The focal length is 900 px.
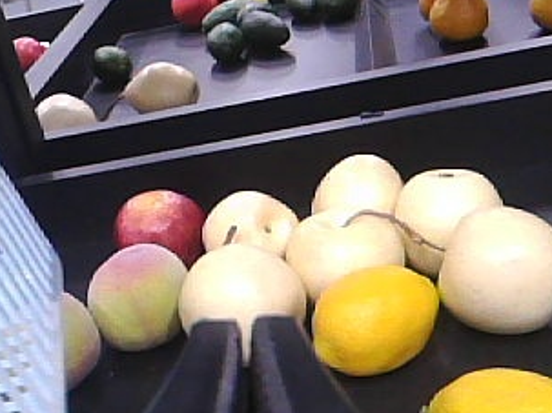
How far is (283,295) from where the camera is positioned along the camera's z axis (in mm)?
597

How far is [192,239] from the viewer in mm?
734

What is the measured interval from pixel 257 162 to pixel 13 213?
14.61 inches

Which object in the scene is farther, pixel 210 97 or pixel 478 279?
pixel 210 97

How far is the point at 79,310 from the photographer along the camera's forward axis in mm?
635

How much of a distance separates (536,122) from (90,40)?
81.9 cm

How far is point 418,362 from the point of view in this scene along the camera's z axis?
588 mm

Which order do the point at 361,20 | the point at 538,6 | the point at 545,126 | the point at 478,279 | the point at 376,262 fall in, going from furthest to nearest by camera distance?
the point at 361,20, the point at 538,6, the point at 545,126, the point at 376,262, the point at 478,279

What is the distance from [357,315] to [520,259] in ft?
0.344

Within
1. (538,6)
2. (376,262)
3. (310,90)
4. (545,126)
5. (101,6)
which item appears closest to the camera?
(376,262)

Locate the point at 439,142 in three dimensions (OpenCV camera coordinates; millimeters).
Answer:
(144, -56, 805)

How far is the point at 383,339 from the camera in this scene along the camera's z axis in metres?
0.562

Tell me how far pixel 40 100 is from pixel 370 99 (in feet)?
1.514

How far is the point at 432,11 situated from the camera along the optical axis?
1171mm

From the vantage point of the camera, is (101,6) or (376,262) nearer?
(376,262)

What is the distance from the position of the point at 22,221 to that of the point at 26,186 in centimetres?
37.0

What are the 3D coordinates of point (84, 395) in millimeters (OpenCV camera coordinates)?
(-132, 131, 627)

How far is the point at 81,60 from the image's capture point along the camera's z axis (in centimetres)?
132.4

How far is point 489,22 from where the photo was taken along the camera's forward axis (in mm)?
1157

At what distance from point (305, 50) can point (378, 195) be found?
636mm

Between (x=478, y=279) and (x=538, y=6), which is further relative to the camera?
(x=538, y=6)

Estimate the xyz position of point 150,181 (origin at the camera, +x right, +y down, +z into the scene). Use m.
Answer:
(-0.116, -0.023, 0.824)

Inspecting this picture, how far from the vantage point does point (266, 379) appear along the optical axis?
101 mm
